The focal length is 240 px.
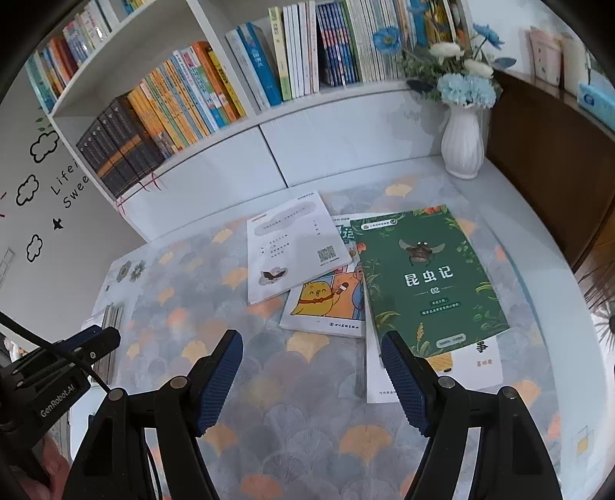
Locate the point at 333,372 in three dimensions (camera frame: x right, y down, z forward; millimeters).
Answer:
(26, 117, 259)

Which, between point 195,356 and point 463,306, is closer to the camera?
point 463,306

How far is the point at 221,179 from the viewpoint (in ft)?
1.64

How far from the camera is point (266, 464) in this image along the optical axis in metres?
0.21

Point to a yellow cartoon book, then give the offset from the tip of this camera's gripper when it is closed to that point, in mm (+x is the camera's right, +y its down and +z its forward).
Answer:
[327, 304], offset (20, 5, 176)

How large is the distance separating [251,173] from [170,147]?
23.1 cm

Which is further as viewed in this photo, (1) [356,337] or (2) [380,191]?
(2) [380,191]

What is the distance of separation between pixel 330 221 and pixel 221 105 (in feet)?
1.16

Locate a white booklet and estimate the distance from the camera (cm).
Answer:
(294, 248), 38.6 cm

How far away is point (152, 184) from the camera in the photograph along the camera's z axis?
0.47 m

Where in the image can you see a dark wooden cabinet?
(557,162)

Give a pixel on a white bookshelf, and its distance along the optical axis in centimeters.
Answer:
[221, 135], 41.2 centimeters

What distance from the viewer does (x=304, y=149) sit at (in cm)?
45.7

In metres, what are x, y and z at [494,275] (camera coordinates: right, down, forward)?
(0.250, 0.005, 0.252)

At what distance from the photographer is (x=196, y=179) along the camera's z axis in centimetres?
48.9

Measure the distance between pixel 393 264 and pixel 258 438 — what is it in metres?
0.28

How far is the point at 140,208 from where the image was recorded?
52.5 centimetres

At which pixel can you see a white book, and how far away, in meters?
(477, 365), 0.202 meters

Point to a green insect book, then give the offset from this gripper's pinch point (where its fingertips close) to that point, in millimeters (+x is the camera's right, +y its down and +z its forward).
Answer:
(427, 277), offset (146, -30, 145)

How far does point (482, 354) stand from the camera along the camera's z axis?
8.11 inches

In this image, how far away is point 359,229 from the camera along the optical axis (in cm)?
34.2

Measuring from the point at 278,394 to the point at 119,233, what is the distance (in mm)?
1982
